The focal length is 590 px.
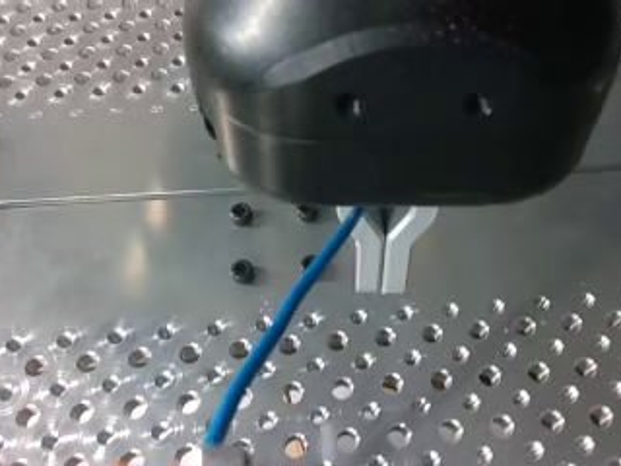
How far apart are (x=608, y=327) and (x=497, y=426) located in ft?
0.222

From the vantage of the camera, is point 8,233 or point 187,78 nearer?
point 8,233

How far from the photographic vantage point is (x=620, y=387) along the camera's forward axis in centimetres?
23.2

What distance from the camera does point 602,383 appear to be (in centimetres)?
23.3

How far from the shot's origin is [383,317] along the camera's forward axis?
249mm

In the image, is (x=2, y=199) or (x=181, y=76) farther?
(x=181, y=76)

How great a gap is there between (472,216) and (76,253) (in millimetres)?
181

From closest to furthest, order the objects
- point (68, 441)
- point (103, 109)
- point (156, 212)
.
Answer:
point (68, 441) → point (156, 212) → point (103, 109)

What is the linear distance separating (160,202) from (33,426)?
0.108 metres

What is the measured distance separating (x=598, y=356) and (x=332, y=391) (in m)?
0.111

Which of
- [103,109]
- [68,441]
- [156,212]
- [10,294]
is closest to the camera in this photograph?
[68,441]

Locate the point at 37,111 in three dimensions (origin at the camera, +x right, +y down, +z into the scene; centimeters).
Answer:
(-13.9, -6.2, 31.1)

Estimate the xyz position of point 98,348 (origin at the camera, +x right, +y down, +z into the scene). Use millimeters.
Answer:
(-86, 47, 243)

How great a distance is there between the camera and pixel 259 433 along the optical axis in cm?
22.4

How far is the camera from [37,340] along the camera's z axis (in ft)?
0.803

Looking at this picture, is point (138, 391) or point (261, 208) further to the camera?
point (261, 208)

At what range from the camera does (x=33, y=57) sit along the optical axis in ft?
1.089

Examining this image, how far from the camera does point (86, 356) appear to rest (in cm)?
24.1

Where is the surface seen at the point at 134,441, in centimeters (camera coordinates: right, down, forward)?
(-6.6, 7.8, 22.3)

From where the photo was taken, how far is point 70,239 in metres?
0.270

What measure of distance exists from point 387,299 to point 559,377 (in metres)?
0.077

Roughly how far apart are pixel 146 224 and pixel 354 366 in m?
0.115

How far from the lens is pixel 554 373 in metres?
0.236
